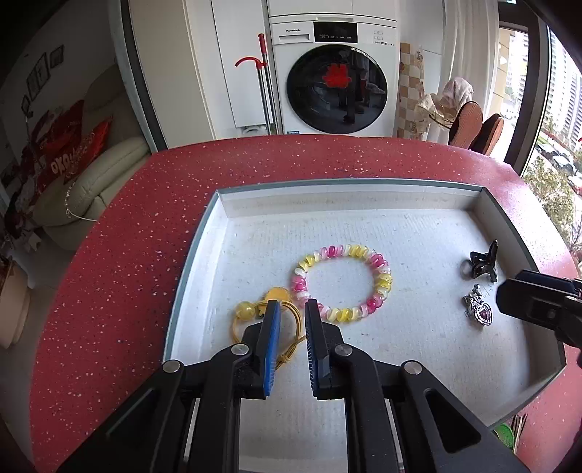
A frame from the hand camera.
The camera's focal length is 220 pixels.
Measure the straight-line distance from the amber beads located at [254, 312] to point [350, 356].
~8.9cm
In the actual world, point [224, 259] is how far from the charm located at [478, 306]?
~21.4cm
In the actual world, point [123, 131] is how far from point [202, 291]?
~131.7cm
